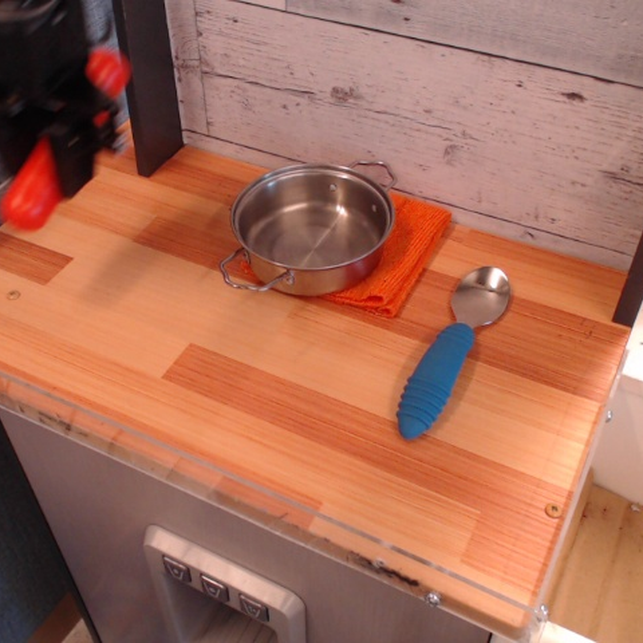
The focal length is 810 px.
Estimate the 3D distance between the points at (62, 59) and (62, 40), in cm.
0.9
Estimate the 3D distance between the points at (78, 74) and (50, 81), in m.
0.02
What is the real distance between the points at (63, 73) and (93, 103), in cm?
2.9
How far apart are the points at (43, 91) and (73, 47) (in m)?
0.03
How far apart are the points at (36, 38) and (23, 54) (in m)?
0.01
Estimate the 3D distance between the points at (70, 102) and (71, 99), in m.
0.002
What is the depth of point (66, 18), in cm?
40.6
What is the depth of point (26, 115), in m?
0.43
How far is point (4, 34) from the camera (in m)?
0.39
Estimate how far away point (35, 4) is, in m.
0.38
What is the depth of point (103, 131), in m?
0.42
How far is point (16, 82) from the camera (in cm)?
41.1
